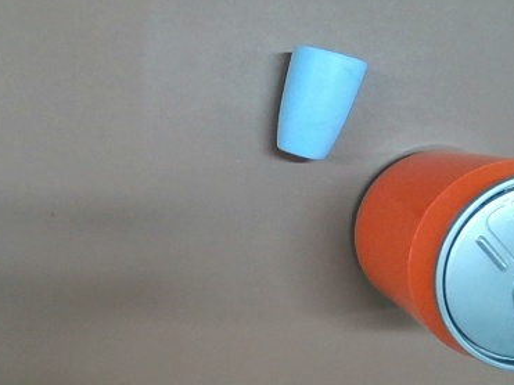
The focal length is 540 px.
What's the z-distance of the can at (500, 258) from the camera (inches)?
17
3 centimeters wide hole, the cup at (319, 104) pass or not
No
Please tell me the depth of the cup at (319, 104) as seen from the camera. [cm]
54
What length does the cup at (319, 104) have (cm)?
11
